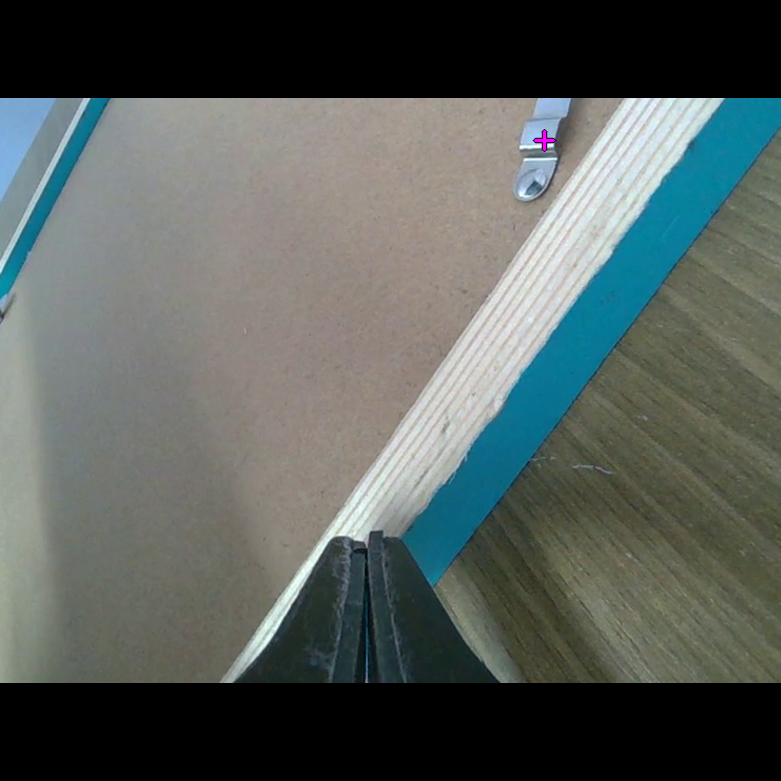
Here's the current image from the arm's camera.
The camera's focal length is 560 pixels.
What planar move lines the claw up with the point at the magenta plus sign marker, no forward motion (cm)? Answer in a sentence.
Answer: It needs 3.7cm to the right and 6.5cm up.
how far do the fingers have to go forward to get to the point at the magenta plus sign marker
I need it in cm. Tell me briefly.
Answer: About 5.6cm.
